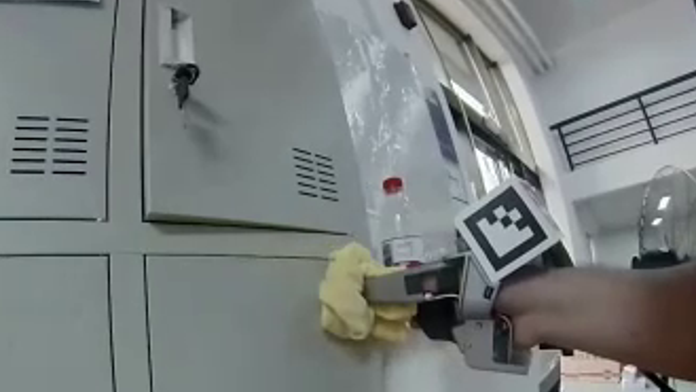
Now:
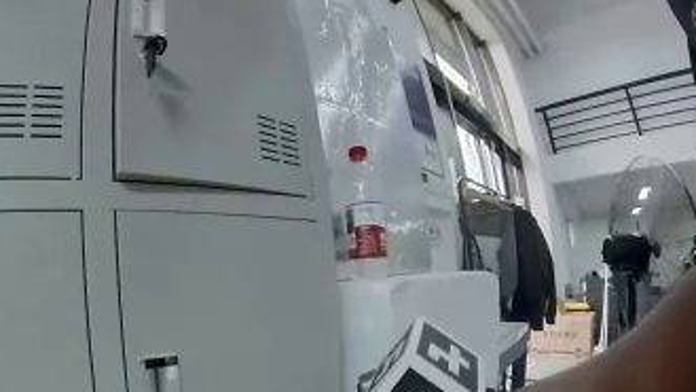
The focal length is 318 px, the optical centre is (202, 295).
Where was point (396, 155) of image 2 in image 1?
[425, 184]
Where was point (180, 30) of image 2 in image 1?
[210, 58]
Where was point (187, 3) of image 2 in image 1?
[217, 30]
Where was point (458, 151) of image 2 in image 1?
[478, 175]
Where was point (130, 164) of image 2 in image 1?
[161, 203]
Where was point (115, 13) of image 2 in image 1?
[141, 41]
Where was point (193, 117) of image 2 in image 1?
[227, 152]
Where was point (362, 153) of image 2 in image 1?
[398, 185]
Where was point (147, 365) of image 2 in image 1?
out of view
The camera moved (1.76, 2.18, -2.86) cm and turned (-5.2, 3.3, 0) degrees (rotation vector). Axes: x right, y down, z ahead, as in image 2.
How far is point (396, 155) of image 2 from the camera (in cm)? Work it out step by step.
Match in image 1: (425, 184)
Lens distortion: too large to triangulate
Depth ~ 62.6 cm
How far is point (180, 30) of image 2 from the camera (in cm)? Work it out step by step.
Match in image 1: (210, 58)
Lens distortion: too large to triangulate
Depth ~ 32.2 cm
